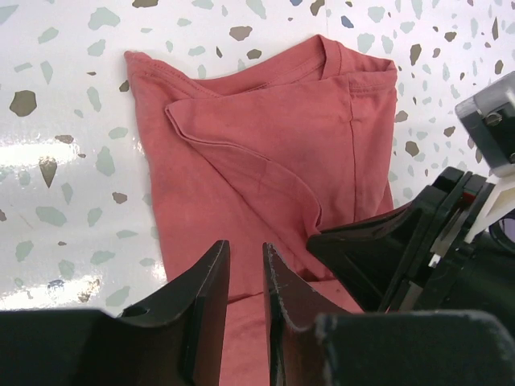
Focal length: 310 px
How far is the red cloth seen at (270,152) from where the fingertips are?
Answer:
13.9 centimetres.
